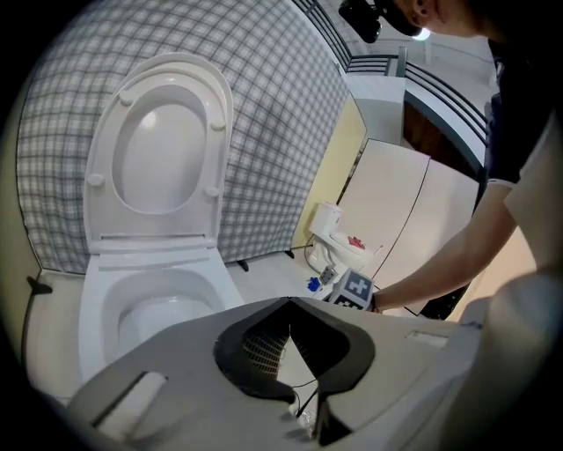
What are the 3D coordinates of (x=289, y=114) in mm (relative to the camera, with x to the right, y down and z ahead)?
(37, -657, 650)

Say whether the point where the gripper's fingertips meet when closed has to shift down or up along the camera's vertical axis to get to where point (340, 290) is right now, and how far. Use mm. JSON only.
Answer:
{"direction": "down", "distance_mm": 67}

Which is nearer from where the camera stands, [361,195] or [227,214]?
[227,214]

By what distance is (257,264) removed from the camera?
3.541 ft

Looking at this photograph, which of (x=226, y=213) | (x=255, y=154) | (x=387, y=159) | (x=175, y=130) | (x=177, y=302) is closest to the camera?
(x=175, y=130)

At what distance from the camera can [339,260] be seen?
1.231 m

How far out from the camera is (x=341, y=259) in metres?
1.200

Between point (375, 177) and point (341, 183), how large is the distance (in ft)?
1.548

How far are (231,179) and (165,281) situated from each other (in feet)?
1.755

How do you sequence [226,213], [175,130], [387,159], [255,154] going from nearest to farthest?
[175,130] → [255,154] → [226,213] → [387,159]

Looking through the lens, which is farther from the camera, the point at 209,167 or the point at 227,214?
the point at 227,214

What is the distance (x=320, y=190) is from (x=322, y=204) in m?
0.151

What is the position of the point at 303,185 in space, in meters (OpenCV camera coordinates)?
(0.159, -0.333, 1.051)

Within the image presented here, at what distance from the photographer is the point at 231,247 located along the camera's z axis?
0.858 meters

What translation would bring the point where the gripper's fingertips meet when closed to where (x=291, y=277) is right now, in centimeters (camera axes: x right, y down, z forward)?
(6.1, 38.3, 98.5)

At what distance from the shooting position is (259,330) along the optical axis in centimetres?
6.7

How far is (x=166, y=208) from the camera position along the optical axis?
312 millimetres

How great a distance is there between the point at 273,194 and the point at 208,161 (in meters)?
0.589

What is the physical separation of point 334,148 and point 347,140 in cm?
26.8

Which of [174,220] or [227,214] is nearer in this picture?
[174,220]

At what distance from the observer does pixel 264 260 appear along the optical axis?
3.858 feet

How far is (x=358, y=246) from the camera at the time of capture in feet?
3.505

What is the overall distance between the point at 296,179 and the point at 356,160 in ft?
3.965

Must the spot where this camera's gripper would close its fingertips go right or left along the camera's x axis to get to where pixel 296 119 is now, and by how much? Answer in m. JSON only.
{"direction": "right", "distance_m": 0.075}

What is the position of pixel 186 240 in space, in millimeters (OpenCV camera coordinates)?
(-284, 41, 340)

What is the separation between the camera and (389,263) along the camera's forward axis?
4.373ft

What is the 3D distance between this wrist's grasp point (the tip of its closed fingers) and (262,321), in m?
0.046
